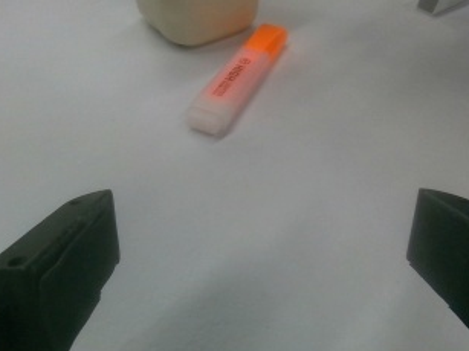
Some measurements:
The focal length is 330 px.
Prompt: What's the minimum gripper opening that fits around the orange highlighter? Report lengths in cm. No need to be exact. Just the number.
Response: 2

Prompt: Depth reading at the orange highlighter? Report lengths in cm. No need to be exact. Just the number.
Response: 19

